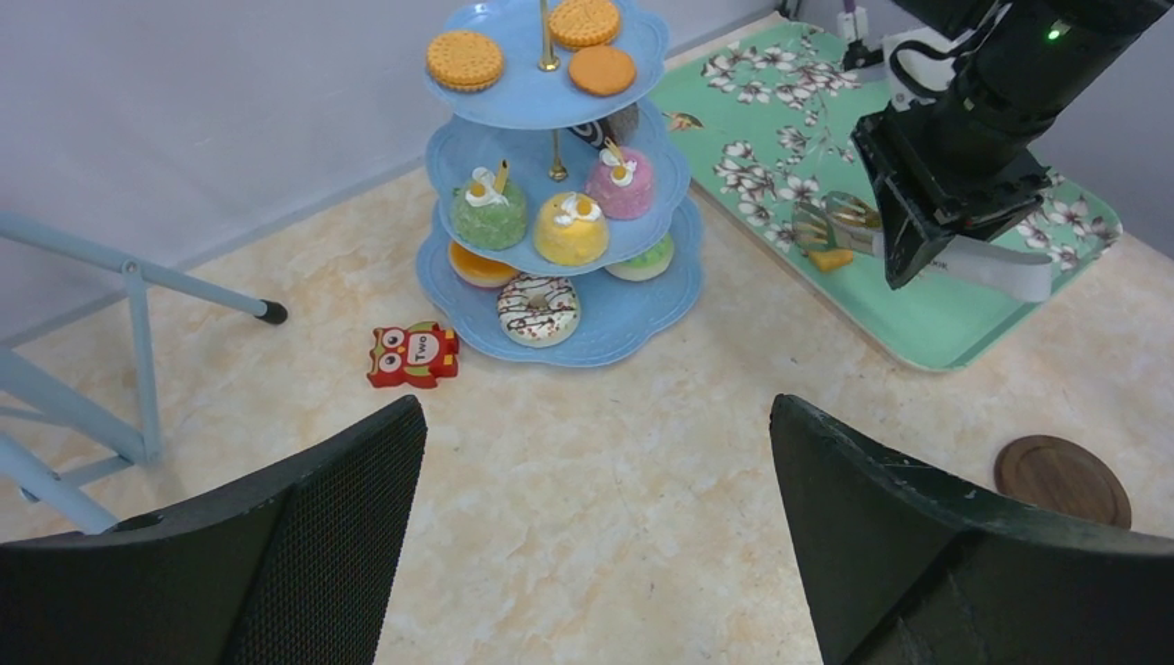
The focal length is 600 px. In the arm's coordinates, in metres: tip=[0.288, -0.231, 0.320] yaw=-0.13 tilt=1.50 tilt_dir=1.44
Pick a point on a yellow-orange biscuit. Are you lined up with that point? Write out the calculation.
Yellow-orange biscuit: pixel (601, 68)
Going straight down, the gripper lands at: (600, 628)
Gap right in the image: about 0.003 m
Gap up in the image: about 0.282 m
Image right, in the arm's axes = (cos(yaw), sin(yaw)) = (cos(-0.13), sin(-0.13)) = (0.992, -0.130)
Image up, in the arm's axes = (-sin(yaw), cos(yaw)) = (0.130, 0.992)
Move = gap right * image right + gap up * image up = 0.003 * (0.992, -0.130) + 0.282 * (0.130, 0.992) = (0.040, 0.279) m
Goal = tip + move = (0.288, -0.231) + (0.040, 0.279) = (0.328, 0.048) m
Length of the move = sqrt(0.040^2 + 0.279^2) = 0.282 m
Lined up (within 0.02 m)? 0.282 >= 0.02, so no
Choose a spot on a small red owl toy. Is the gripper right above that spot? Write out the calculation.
Small red owl toy: pixel (413, 353)
Going straight down, the gripper lands at: (600, 628)
Gap right in the image: about -0.152 m
Gap up in the image: about 0.199 m
Image right, in the arm's axes = (cos(yaw), sin(yaw)) = (cos(-0.13), sin(-0.13)) = (0.992, -0.130)
Image up, in the arm's axes = (-sin(yaw), cos(yaw)) = (0.130, 0.992)
Move = gap right * image right + gap up * image up = -0.152 * (0.992, -0.130) + 0.199 * (0.130, 0.992) = (-0.125, 0.217) m
Goal = tip + move = (0.288, -0.231) + (-0.125, 0.217) = (0.163, -0.014) m
Length of the move = sqrt((-0.125)^2 + 0.217^2) = 0.250 m
Lined up (within 0.02 m)? 0.250 >= 0.02, so no
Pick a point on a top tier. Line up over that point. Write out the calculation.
Top tier: pixel (532, 100)
Going straight down, the gripper lands at: (600, 628)
Gap right in the image: about -0.041 m
Gap up in the image: about 0.261 m
Image right, in the arm's axes = (cos(yaw), sin(yaw)) = (cos(-0.13), sin(-0.13)) = (0.992, -0.130)
Image up, in the arm's axes = (-sin(yaw), cos(yaw)) = (0.130, 0.992)
Move = gap right * image right + gap up * image up = -0.041 * (0.992, -0.130) + 0.261 * (0.130, 0.992) = (-0.007, 0.264) m
Goal = tip + move = (0.288, -0.231) + (-0.007, 0.264) = (0.281, 0.033) m
Length of the move = sqrt((-0.007)^2 + 0.264^2) = 0.264 m
Lined up before moving (within 0.02 m)? 0.264 >= 0.02, so no
